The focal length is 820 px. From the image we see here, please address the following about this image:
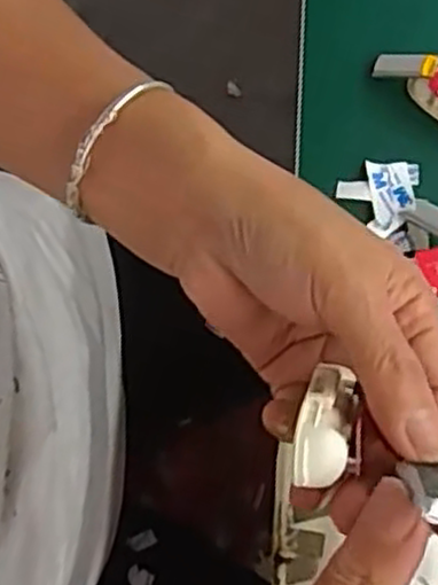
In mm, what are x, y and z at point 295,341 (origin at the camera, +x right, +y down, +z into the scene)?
(29, 18, 317)

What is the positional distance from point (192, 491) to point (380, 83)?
1.224 ft

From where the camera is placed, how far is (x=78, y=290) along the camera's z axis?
0.507 m

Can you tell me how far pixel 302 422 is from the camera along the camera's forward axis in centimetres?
25.5

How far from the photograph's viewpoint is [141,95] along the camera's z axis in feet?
1.032

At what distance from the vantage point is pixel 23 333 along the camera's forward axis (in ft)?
1.423

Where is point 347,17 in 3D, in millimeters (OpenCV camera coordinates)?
(70, -149, 425)

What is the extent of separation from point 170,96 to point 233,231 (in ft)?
0.227

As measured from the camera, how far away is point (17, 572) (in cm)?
40.8

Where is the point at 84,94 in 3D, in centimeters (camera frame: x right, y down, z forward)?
(-5.4, -7.9, 32.1)

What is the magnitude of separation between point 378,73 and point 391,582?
261 millimetres

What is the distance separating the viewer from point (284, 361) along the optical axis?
0.324m

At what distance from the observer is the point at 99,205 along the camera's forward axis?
32.5 centimetres

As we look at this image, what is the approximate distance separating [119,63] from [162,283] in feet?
0.932

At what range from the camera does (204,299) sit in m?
0.308

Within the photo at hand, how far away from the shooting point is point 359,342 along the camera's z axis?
259mm
